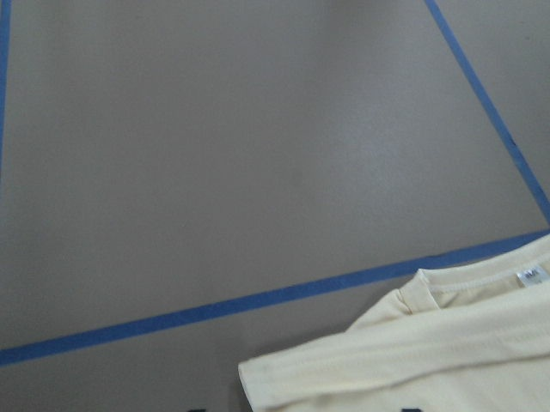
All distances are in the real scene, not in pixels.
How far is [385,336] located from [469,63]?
0.841 ft

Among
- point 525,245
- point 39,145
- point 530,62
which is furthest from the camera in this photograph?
point 530,62

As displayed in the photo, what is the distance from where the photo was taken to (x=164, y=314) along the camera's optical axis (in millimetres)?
261

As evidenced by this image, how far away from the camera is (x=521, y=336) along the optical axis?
0.257m

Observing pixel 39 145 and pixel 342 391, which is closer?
pixel 342 391

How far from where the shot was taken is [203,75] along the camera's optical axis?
13.55 inches

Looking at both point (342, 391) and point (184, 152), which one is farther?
point (184, 152)

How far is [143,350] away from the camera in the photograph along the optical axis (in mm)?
251

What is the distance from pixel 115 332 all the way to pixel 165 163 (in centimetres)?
12.7

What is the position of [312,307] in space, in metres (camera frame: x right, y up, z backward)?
(0.024, -0.066, -0.265)

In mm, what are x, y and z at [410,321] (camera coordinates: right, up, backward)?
(87, -73, -257)

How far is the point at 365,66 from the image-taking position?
352 mm

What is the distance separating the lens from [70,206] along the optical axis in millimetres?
290

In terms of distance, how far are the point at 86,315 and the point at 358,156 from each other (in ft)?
0.737

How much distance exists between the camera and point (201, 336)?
256 millimetres

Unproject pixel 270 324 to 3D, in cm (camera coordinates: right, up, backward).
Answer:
(-0.3, -7.6, -26.0)

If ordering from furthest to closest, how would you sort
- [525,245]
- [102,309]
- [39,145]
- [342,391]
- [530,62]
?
[530,62]
[39,145]
[525,245]
[102,309]
[342,391]

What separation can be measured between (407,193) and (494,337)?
0.113 m

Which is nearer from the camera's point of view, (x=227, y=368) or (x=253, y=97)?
(x=227, y=368)

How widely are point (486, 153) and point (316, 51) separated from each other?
0.553 ft

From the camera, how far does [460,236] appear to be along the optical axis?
0.946ft

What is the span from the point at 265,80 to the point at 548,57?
0.852 ft

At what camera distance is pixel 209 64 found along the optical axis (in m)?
0.349
